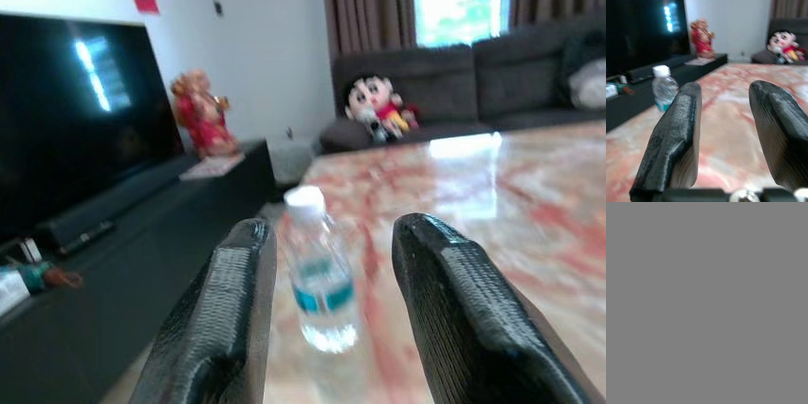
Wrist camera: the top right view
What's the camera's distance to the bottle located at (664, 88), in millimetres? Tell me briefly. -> The estimated depth of the bottle located at (664, 88) from the camera is 368mm.
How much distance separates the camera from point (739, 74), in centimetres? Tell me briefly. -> From the viewpoint of this photo, point (739, 74) is 74.2cm away.
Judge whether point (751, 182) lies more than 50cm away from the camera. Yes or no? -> no
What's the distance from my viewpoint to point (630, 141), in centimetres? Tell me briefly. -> The camera is separated from point (630, 141) by 36.6cm.
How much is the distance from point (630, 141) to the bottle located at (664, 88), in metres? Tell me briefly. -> The estimated distance from the bottle located at (664, 88) to point (630, 141) is 0.134m.
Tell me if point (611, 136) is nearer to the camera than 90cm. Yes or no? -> yes
